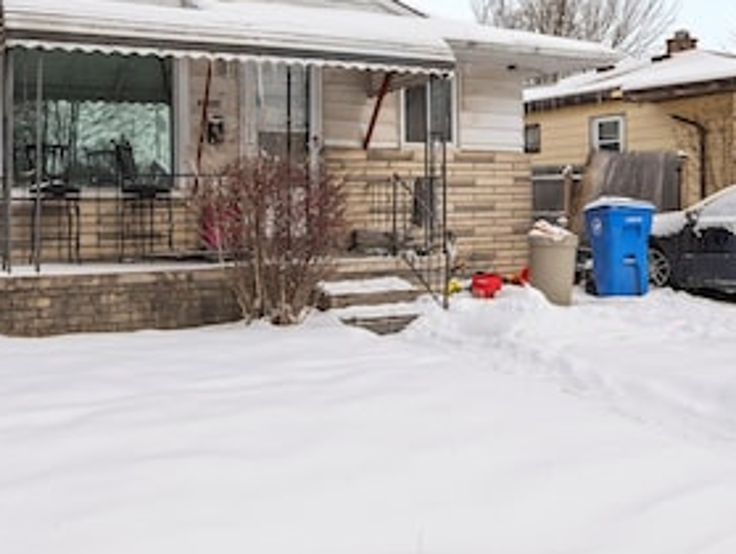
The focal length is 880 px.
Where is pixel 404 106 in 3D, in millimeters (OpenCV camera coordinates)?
(442, -2064, 10546)

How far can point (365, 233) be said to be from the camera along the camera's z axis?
9.31 m

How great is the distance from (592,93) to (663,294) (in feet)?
29.9

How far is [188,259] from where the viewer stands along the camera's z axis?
8.74m

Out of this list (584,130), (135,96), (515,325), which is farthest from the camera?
(584,130)

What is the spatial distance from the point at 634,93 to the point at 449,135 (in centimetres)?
817

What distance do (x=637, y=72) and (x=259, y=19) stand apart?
1257cm

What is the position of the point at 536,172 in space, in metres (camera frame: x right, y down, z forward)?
(3.36, -2.10, 17.59)

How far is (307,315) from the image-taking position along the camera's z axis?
25.4 feet

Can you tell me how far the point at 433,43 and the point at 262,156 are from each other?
2.32 m

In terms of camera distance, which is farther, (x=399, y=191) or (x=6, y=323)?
(x=399, y=191)

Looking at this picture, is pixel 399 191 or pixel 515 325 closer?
pixel 515 325

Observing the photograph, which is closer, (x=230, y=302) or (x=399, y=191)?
(x=230, y=302)

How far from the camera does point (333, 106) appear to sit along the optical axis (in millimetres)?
10015

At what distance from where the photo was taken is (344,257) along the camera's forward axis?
8798 millimetres

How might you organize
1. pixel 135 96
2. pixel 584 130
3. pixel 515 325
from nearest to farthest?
pixel 515 325 → pixel 135 96 → pixel 584 130

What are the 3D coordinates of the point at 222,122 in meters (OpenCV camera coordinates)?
(-1.60, -1.70, 9.53)

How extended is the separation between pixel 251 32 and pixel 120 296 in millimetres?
2616

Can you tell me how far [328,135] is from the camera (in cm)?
1000

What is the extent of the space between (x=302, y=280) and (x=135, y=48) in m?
2.47

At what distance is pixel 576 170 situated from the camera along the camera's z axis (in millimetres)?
16888

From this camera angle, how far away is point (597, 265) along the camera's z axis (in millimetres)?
9943

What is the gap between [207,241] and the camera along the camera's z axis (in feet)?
25.7
